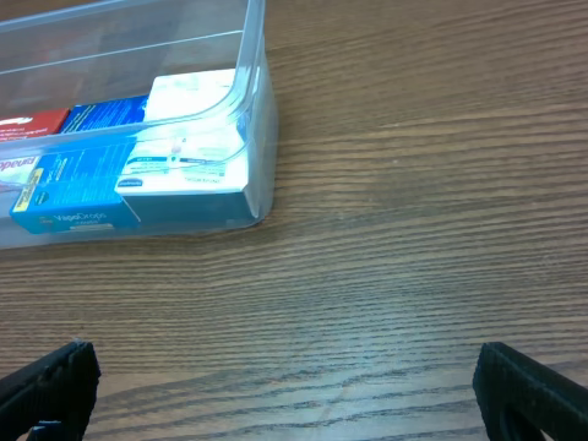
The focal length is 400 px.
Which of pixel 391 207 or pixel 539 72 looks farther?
pixel 539 72

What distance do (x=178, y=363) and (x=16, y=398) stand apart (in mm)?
155

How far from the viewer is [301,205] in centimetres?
25.8

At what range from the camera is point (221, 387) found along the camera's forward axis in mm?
202

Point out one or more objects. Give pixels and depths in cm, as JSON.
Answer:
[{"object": "container", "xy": [255, 135], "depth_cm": 24.6}]

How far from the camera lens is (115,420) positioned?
201mm

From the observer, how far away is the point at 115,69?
296 mm

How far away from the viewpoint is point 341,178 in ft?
0.87

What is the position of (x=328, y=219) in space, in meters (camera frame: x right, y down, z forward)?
(0.021, 0.000, 0.248)

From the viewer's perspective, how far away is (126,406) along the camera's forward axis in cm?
20.4

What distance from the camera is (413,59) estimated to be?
319 millimetres

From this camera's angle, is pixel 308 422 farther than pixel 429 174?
No

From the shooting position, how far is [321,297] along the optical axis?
0.723ft

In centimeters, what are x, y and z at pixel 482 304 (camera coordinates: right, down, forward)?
(9.4, 4.2, 20.3)

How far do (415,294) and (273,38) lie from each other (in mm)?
279

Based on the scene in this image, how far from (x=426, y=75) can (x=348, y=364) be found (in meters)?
0.23

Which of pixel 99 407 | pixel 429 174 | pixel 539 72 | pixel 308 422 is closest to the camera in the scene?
pixel 308 422

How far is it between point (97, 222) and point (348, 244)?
160 millimetres
